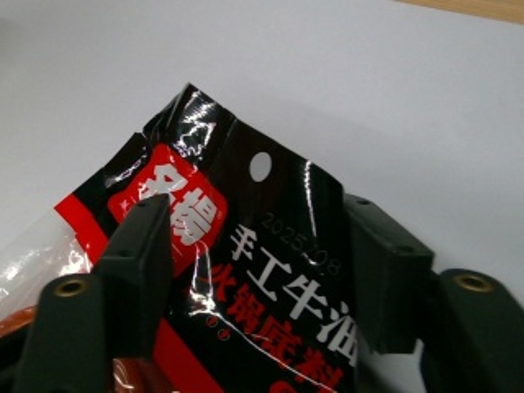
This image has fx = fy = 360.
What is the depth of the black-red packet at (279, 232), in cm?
8.0
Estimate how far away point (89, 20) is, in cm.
22.2
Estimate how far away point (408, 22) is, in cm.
15.7
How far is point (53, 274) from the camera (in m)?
0.120
